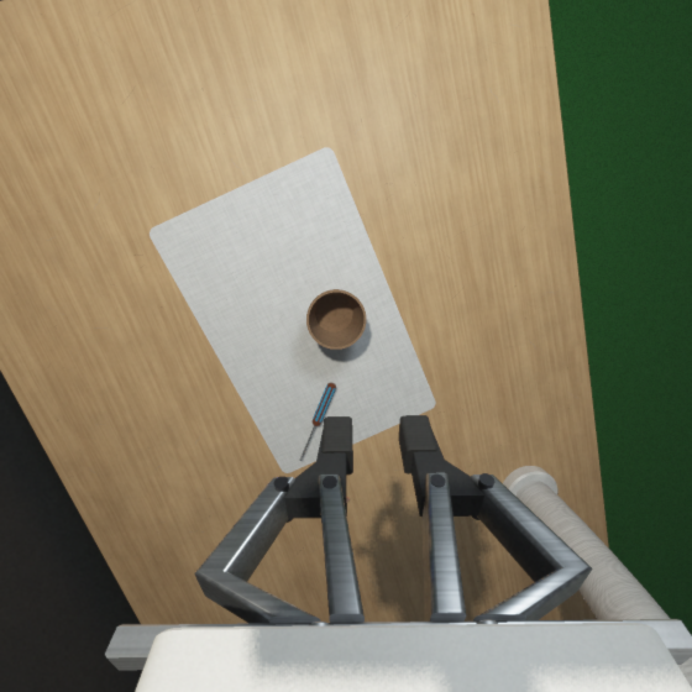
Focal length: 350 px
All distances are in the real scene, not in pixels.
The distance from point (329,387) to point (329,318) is 0.101 m.
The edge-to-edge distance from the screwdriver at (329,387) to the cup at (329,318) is 0.070 m.
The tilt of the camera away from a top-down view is 14°.
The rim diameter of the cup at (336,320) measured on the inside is 0.070 m.
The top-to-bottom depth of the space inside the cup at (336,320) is 0.058 m.
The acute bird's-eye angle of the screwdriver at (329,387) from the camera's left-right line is 68°.
